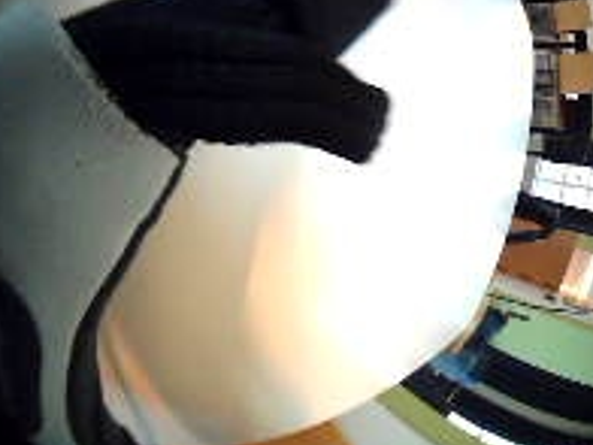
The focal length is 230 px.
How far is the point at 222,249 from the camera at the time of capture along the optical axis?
0.351ft

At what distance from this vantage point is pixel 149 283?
97mm

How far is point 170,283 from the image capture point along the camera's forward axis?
10.1 centimetres

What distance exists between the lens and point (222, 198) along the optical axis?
10.0 cm

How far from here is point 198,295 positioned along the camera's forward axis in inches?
4.29

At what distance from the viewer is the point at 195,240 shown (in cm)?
10.0

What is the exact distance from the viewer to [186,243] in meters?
0.099

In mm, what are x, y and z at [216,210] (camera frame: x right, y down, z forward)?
(-36, -5, 100)

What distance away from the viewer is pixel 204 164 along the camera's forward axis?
0.302 ft

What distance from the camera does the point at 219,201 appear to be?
100 millimetres
